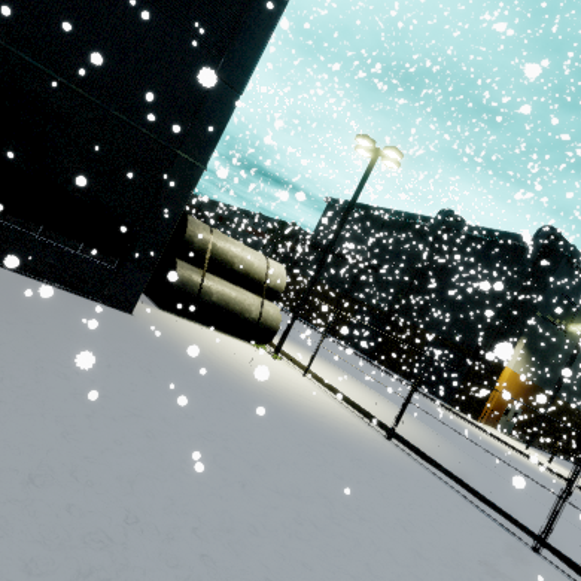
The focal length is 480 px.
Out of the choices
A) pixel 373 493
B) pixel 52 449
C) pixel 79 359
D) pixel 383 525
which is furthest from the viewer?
pixel 373 493

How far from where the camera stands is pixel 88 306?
42.5 feet

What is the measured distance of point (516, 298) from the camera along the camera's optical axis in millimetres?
40527

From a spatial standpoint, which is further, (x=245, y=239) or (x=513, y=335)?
(x=245, y=239)

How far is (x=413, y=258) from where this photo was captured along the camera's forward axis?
49.9 metres

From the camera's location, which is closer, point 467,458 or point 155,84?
point 155,84

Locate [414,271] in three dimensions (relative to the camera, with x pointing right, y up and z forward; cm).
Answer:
(1200, 184, 4688)

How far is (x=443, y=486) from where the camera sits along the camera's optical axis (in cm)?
1343

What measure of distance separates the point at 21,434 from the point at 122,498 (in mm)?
1442

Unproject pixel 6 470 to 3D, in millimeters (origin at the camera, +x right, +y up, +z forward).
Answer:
(-2907, -1834, 4779)

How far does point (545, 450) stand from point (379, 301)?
20928mm

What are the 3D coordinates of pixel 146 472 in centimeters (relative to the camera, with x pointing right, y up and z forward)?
(-186, -235, 611)

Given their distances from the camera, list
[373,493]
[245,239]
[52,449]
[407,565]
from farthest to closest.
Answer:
[245,239] > [373,493] > [407,565] > [52,449]

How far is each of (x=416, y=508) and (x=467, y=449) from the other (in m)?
14.6

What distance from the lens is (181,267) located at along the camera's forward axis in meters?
18.1

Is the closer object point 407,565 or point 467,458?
point 407,565

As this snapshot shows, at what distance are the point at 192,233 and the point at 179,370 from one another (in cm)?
860

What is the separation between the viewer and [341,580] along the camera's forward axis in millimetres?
6083

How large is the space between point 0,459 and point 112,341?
6106mm

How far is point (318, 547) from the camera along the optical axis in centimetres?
655

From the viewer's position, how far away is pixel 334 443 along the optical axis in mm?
12078

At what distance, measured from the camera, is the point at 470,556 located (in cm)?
921

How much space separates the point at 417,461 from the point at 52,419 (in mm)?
11459
